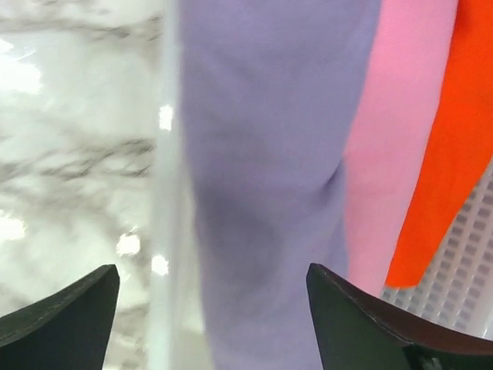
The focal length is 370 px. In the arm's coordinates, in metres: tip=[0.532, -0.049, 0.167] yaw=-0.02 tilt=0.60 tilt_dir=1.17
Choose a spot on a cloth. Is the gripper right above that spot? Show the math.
Cloth: pixel (480, 96)
Where the gripper would land: (171, 190)
Offset right in the picture: about 0.191 m
Offset up in the picture: about 0.069 m
Picture right, in the arm's axes = (cos(yaw), sin(yaw)) = (cos(-0.02), sin(-0.02)) = (1.000, -0.020)
Picture up, in the arm's axes = (-sin(yaw), cos(yaw)) = (0.020, 1.000)
Move = offset right * picture right + offset up * picture up = 0.191 * (1.000, -0.020) + 0.069 * (0.020, 1.000) = (0.192, 0.065) m
Goal = tip + move = (0.532, -0.049) + (0.192, 0.065) = (0.724, 0.016) m
Distance to move = sqrt(0.192^2 + 0.065^2) = 0.203 m
Lined up (within 0.02 m)? 0.203 >= 0.02, so no
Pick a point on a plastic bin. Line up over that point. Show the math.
Plastic bin: pixel (470, 280)
Where the gripper would land: (171, 190)
Offset right in the picture: about 0.234 m
Offset up in the picture: about -0.074 m
Picture right, in the arm's axes = (cos(yaw), sin(yaw)) = (cos(-0.02), sin(-0.02)) = (1.000, -0.020)
Picture up, in the arm's axes = (-sin(yaw), cos(yaw)) = (0.020, 1.000)
Move = offset right * picture right + offset up * picture up = 0.234 * (1.000, -0.020) + (-0.074) * (0.020, 1.000) = (0.233, -0.079) m
Goal = tip + move = (0.532, -0.049) + (0.233, -0.079) = (0.765, -0.128) m
Distance to move = sqrt(0.233^2 + (-0.079)^2) = 0.246 m
Lined up before moving (within 0.02 m)? 0.246 >= 0.02, so no
